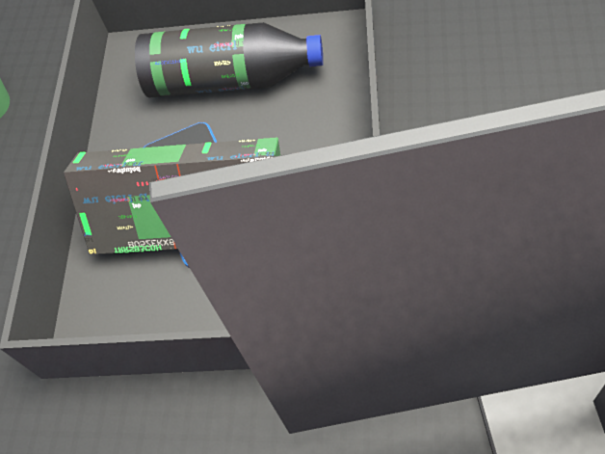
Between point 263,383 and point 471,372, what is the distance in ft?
0.44

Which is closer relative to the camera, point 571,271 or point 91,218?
point 571,271

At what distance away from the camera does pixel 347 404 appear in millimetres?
477

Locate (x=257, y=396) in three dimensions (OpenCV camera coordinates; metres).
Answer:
(-0.036, 0.138, 0.611)

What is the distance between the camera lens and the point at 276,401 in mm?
449

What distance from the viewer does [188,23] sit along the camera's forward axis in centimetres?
82.0

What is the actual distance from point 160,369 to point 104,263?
124mm

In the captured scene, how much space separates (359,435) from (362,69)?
0.37 metres

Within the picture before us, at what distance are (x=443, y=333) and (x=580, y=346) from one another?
10.9cm

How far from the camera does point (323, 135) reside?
725mm

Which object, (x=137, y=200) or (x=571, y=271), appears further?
(x=137, y=200)

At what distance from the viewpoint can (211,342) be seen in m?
0.57

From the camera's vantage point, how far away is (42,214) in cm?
65.1

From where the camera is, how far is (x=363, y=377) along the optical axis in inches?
17.18

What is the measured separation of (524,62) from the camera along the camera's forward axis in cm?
74.0

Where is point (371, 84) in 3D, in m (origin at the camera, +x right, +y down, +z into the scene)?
(0.061, -0.126, 0.656)

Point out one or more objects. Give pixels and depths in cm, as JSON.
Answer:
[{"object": "bottle", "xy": [221, 59], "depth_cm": 71.6}]
